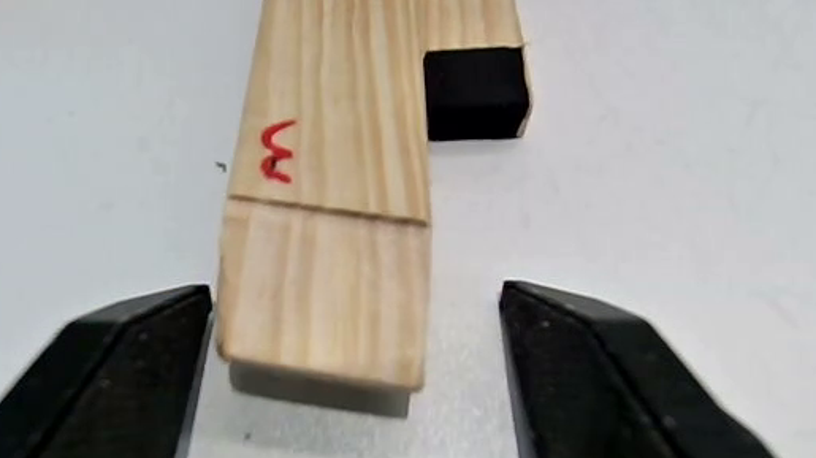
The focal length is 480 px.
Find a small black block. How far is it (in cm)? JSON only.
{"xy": [477, 94], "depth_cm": 10.8}
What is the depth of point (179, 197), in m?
0.12
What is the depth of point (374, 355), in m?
0.08
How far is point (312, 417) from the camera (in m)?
0.10
